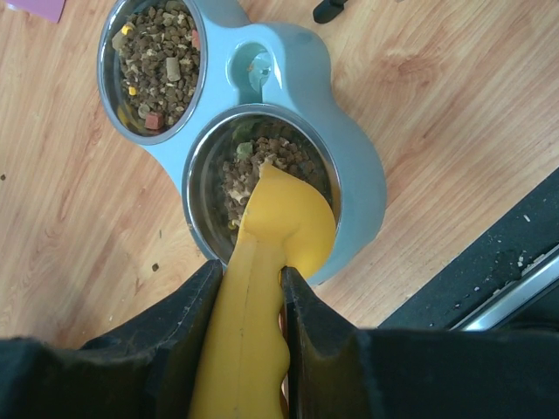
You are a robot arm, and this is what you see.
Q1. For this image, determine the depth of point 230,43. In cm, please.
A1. 26.6cm

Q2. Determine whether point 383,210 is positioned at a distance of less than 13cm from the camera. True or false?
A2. False

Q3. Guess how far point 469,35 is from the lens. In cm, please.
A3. 23.8cm

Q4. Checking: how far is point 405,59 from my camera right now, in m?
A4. 0.259m

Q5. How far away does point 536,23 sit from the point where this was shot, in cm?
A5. 22.0cm

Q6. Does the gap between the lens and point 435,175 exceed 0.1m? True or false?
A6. True

